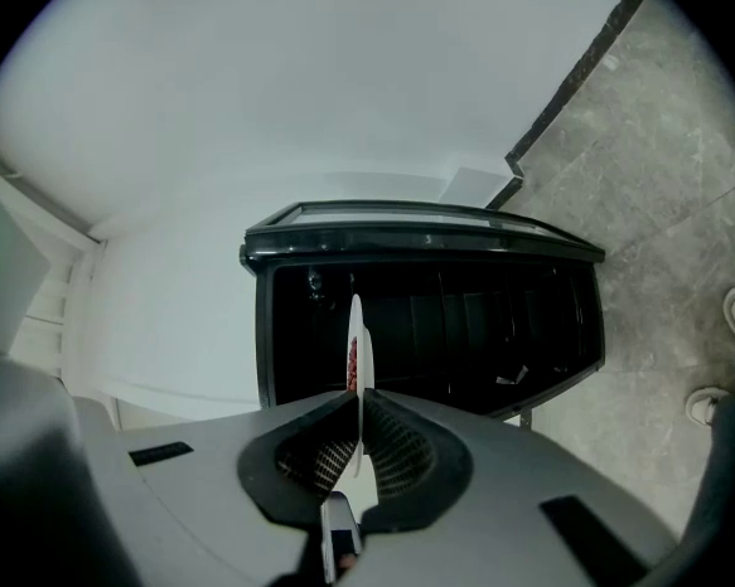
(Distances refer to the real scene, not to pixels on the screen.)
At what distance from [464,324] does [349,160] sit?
818 millimetres

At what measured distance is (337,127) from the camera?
57.9 centimetres

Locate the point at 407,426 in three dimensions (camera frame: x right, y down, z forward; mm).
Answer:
(18, 57, 71)

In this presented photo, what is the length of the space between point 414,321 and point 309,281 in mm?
401

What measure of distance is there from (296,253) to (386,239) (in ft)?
0.494

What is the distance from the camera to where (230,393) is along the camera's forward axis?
59.9cm

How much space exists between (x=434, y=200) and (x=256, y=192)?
94.2cm

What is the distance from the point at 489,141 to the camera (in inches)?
25.59

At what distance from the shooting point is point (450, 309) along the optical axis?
0.663 metres

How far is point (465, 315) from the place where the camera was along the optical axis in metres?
0.664

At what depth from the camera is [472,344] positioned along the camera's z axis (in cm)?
64.5

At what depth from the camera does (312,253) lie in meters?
0.311

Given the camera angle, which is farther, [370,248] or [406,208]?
[406,208]

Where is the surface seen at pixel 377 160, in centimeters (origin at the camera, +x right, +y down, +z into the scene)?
(4.9, -58.7, 74.1)

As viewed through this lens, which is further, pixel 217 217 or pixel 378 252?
pixel 217 217

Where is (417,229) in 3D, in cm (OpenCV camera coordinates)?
(8.3, -10.4, 29.9)

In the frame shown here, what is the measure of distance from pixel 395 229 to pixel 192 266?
0.933m

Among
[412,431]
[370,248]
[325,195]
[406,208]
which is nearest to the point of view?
[412,431]

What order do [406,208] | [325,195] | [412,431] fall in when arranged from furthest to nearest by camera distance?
1. [325,195]
2. [406,208]
3. [412,431]

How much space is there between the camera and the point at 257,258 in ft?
0.987

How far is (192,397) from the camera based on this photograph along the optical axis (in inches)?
22.21

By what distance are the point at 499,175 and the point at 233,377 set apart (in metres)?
1.487

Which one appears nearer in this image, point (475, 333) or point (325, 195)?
point (475, 333)
